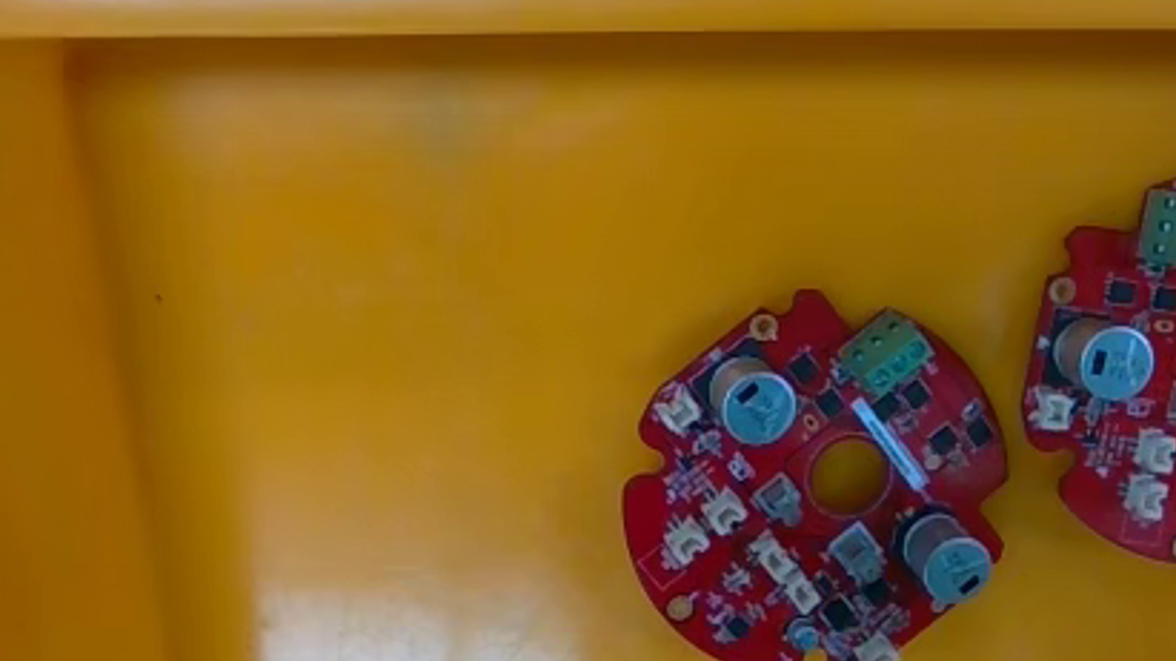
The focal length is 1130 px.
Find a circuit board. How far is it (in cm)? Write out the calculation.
Pixel: (742, 539)
Endpoints: (671, 620), (963, 363)
Span in pixels = sqrt((963 - 671)^2 + (620 - 363)^2) = 389 px
True span: about 9.2 cm
Depth = focal length * true span / span in pixels = 1130 * 9.2 / 389 = 26.7 cm
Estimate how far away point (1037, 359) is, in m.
0.255
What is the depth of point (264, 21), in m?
0.174
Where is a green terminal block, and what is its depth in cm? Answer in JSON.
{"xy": [1171, 227], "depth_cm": 24.7}
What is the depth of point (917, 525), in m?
0.263
